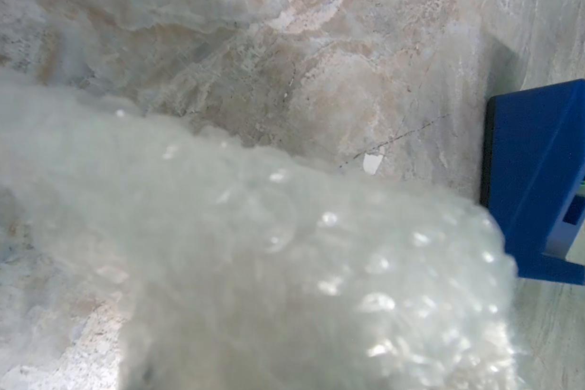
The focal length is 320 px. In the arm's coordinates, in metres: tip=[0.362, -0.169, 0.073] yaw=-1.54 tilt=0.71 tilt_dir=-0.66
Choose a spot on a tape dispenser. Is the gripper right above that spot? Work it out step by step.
Tape dispenser: pixel (541, 183)
Where the gripper would land: (184, 296)
Gap right in the image ≈ 0.285 m
Gap up in the image ≈ 0.055 m
Image right, in the arm's axes = (cos(yaw), sin(yaw)) = (cos(-1.54), sin(-1.54)) = (0.031, -1.000)
Image up, in the arm's axes = (-sin(yaw), cos(yaw)) = (1.000, 0.031)
Move = gap right × image right + gap up × image up = 0.285 × (0.031, -1.000) + 0.055 × (1.000, 0.031) = (0.064, -0.283) m
Target = tip + move = (0.362, -0.169) + (0.064, -0.283) = (0.426, -0.452) m
Length of the move = √(0.064² + (-0.283)²) = 0.290 m
Lined up (within 0.02 m)? 0.290 ≥ 0.02, so no
